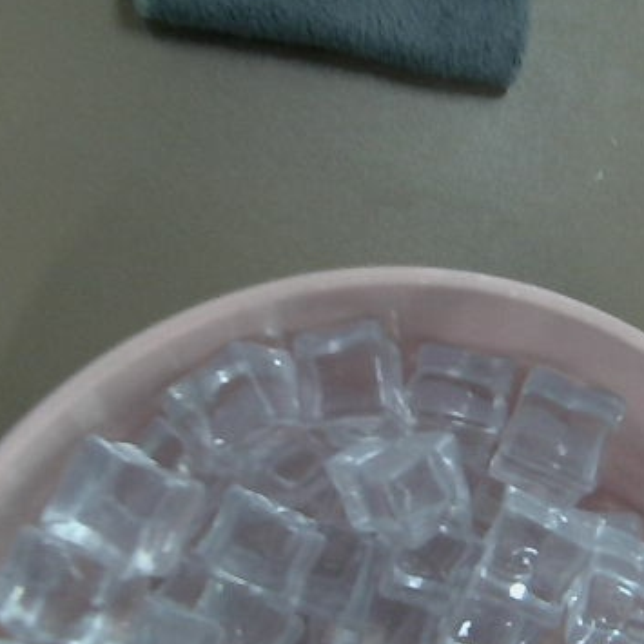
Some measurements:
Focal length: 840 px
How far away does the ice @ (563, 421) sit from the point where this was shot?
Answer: Estimated at 7.5in.
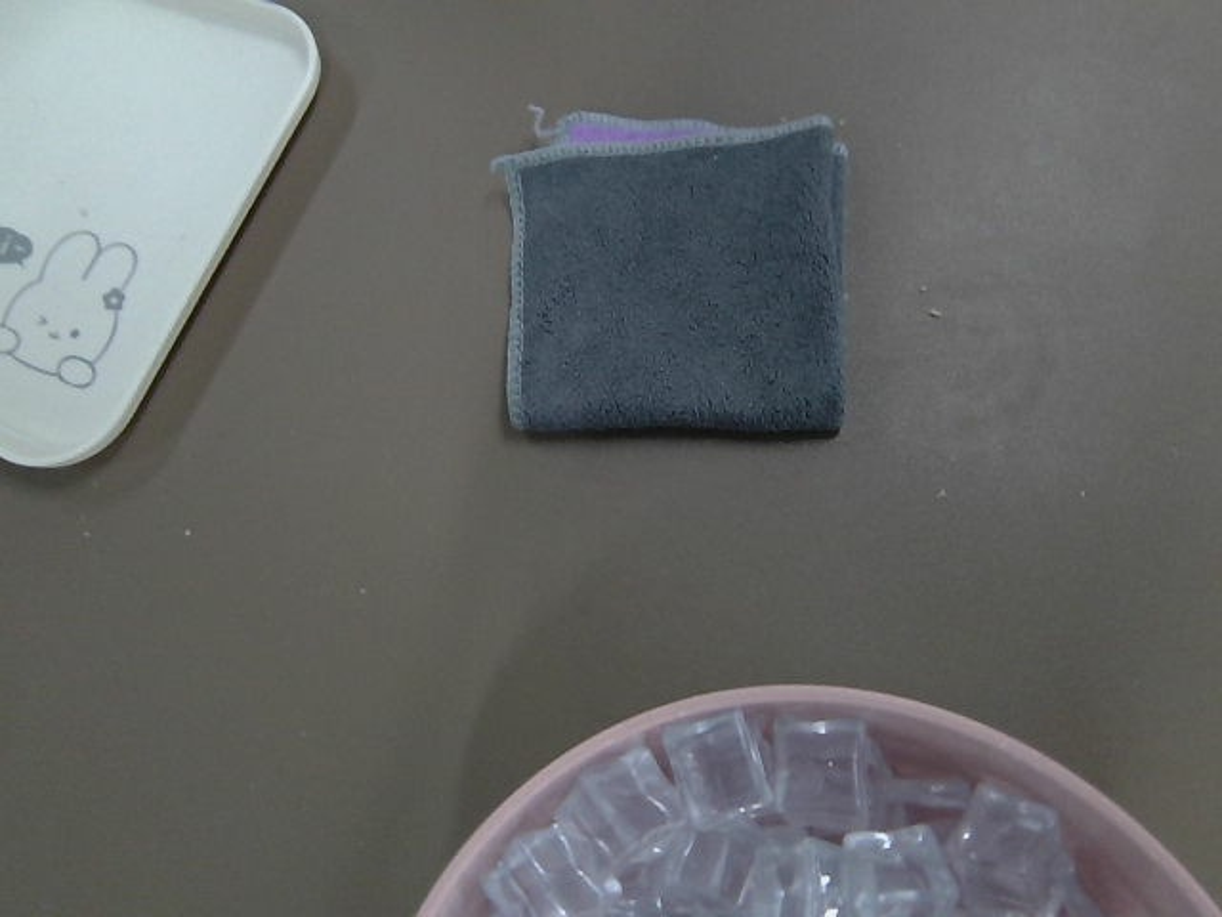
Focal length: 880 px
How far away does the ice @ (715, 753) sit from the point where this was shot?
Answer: Estimated at 8.8in.
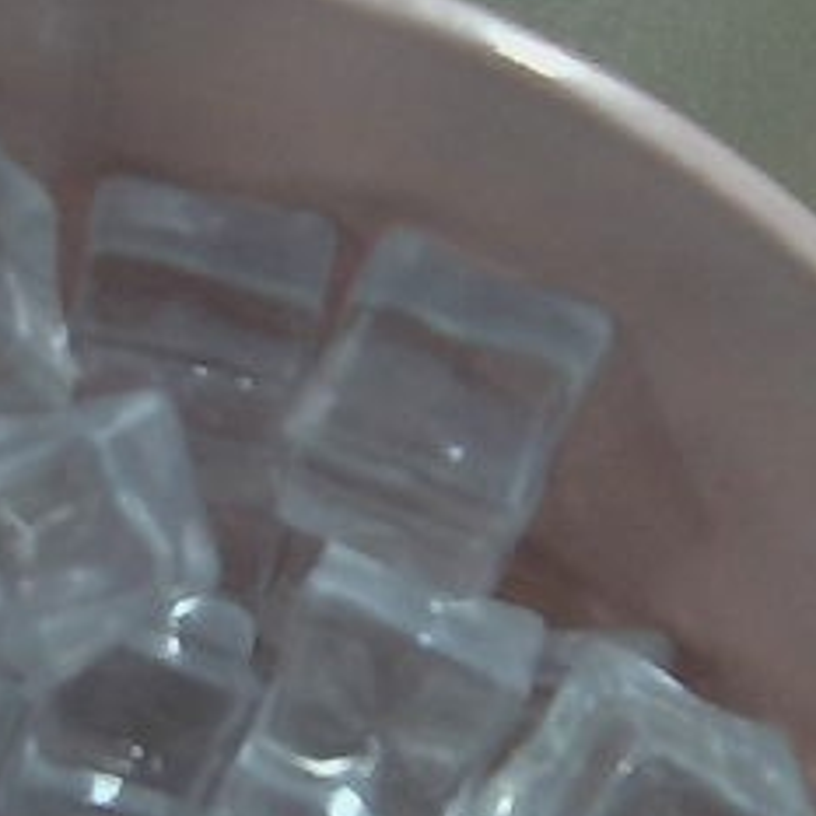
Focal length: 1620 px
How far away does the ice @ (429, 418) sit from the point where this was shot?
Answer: Estimated at 5.7in.
